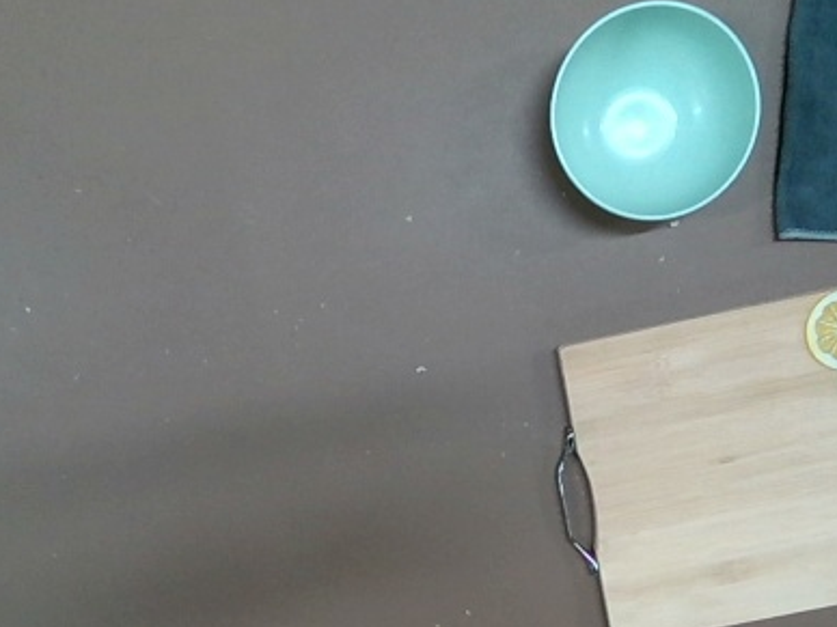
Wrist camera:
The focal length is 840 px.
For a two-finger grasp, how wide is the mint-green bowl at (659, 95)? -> 5.3 inches
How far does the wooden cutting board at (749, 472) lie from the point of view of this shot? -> 24.2 inches
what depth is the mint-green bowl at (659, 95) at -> 22.2 inches
